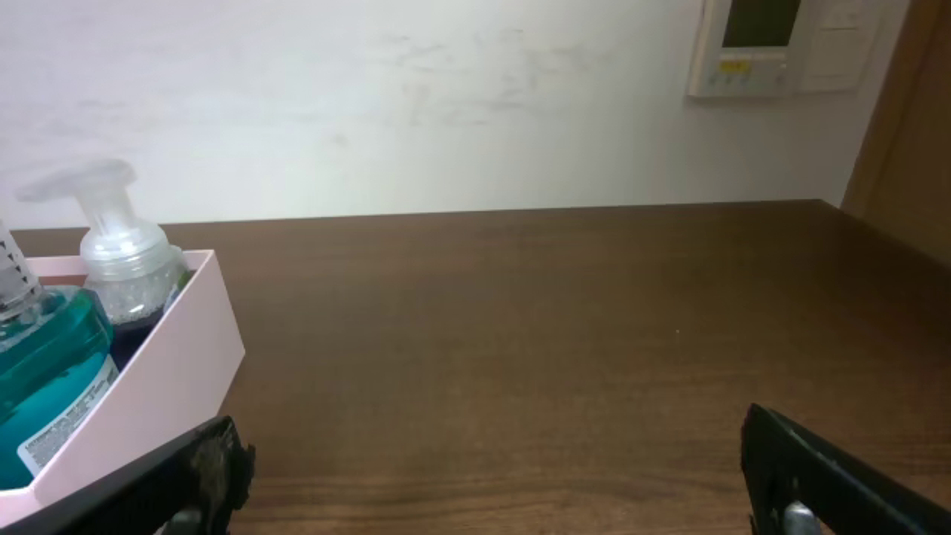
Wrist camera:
> How far does the hand need to go straight ahead to be even with the teal mouthwash bottle? Use a full sentence.
The fingertips would draw level with the teal mouthwash bottle after a forward move of 8.6 cm.
> Is the teal mouthwash bottle located on the left relative to the gripper in this image?
Yes
